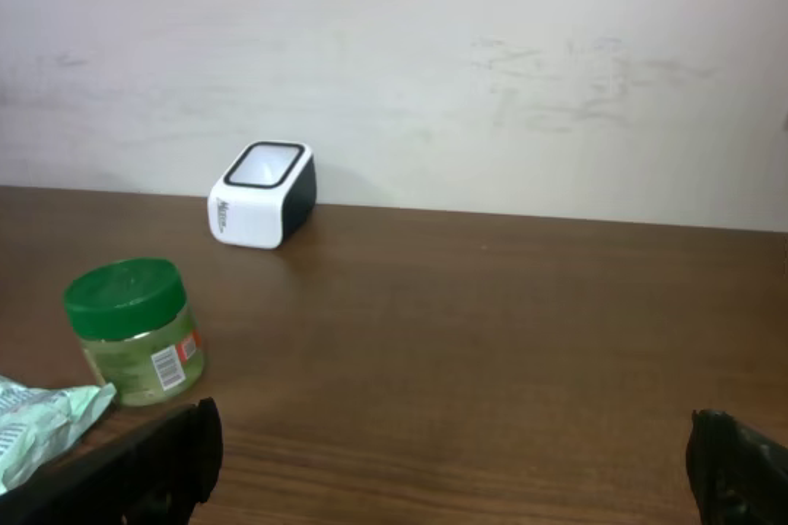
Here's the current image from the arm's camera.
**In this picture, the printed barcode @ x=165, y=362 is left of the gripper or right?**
left

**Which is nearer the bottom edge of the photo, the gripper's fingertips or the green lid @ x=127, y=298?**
The gripper's fingertips.

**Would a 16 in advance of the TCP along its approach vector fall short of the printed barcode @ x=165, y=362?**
No.

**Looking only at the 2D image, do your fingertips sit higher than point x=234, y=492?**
Yes.

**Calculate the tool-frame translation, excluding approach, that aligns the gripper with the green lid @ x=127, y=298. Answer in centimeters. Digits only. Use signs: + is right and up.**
(-19.8, -7.2)

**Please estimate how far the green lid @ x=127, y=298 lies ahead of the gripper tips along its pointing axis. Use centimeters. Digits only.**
18.4

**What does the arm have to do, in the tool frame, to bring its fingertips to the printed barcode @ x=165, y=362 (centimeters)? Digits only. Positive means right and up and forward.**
(-18.6, -12.2, 18.5)

